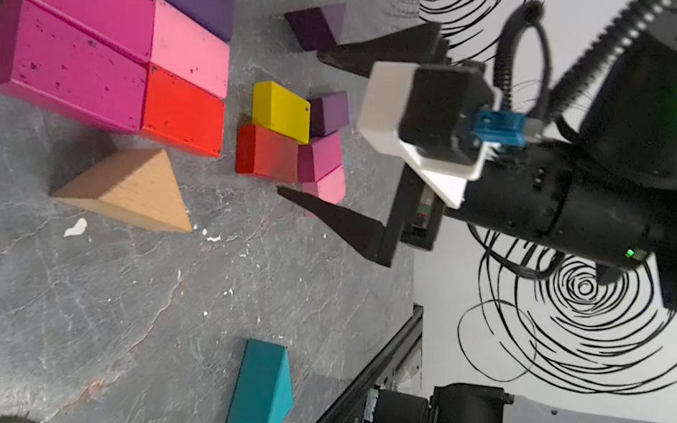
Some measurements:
camera-to-purple wedge at (314, 24) distance = 14in
depth at the tan wedge at (134, 193) = 7in
the surface at (352, 134) depth = 20in
the surface at (509, 365) distance from viewpoint = 32in
the surface at (495, 353) ↔ the tan wedge at (134, 193) distance = 29in
more remote of the surface at (455, 374) and the surface at (427, 158) = The surface at (455, 374)
distance from camera to the surface at (578, 379) = 31in
sensor-to-surface at (553, 376) distance = 31in
